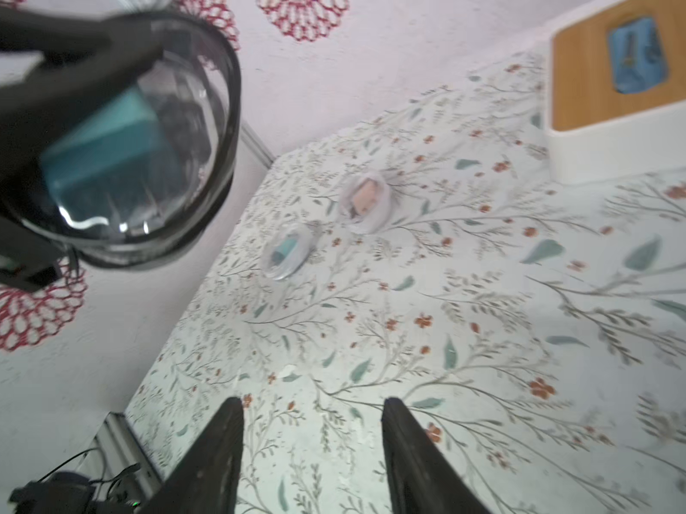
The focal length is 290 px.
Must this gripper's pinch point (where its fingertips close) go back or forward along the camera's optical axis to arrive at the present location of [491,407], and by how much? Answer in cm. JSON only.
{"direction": "forward", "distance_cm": 14.5}

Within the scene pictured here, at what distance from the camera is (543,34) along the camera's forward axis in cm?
47.3

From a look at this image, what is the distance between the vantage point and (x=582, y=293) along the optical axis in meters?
0.253

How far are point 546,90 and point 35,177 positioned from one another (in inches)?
16.07

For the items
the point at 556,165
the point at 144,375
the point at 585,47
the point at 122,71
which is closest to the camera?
the point at 122,71

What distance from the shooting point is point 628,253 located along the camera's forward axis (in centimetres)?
25.2

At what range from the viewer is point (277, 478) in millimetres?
300

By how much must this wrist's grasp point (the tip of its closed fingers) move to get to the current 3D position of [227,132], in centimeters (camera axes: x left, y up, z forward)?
(3.7, 9.6, 1.5)

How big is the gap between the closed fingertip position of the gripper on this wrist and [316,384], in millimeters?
261

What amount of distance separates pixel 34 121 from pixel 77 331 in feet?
2.227

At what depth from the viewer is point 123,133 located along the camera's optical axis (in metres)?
0.095

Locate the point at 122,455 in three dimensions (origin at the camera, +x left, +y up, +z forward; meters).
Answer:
(0.392, -0.329, 0.473)

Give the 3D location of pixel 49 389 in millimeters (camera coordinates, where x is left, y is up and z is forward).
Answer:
(579, -245, 509)

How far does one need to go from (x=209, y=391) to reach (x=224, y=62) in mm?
453

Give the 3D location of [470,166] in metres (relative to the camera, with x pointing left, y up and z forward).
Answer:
(-0.165, 0.112, 0.397)

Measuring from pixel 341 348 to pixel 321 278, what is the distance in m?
0.119

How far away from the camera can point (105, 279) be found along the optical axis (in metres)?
0.578

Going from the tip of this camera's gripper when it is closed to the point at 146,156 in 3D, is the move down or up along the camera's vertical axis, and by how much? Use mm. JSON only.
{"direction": "up", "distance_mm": 84}

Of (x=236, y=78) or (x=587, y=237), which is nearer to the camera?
(x=236, y=78)

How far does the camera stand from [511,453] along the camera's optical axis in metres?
0.220

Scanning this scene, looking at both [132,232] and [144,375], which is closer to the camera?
[132,232]

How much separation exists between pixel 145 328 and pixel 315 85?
2.195 ft

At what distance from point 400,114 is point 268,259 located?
0.367m

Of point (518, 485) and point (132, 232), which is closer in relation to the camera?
point (132, 232)

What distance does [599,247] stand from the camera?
0.266m

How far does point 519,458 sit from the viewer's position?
0.217 meters

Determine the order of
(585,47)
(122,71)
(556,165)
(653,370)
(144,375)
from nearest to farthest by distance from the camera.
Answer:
(122,71), (653,370), (556,165), (585,47), (144,375)
